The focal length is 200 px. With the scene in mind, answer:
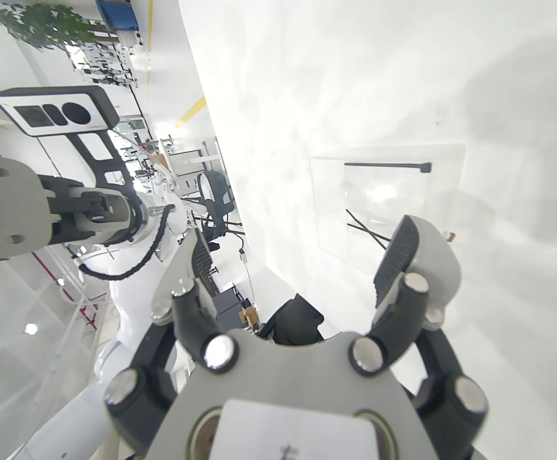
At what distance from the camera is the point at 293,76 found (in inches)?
7.77

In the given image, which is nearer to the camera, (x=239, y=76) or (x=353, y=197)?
(x=353, y=197)

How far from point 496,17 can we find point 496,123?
4.6cm

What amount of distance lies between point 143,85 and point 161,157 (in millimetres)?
3636

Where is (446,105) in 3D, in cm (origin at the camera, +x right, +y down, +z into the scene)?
(8.6, -6.3, 11.1)

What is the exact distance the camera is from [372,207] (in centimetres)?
17.2

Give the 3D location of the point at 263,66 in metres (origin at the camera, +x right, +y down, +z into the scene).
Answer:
(-0.038, -0.177, 0.231)

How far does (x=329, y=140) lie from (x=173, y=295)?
17.2 cm

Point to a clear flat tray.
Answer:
[439,204]

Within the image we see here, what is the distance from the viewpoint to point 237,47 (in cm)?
26.0

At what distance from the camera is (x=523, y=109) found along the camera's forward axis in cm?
8.9

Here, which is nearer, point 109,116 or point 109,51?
point 109,116

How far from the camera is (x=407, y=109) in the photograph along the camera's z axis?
12.7 cm

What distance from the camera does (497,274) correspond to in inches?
4.62

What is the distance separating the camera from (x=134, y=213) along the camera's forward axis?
0.736 feet

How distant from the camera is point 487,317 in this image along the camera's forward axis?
0.129 m

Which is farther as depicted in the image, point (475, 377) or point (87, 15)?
point (87, 15)

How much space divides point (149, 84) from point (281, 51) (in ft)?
19.582
